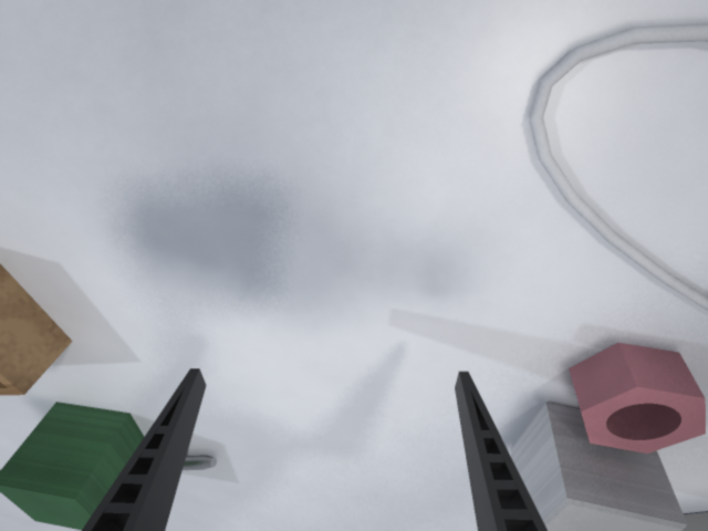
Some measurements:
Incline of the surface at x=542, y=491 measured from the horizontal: 90°
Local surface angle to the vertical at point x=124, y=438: 0°
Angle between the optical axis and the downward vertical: 40°
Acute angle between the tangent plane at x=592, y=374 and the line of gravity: 0°
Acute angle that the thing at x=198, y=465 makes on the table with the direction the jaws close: 21°
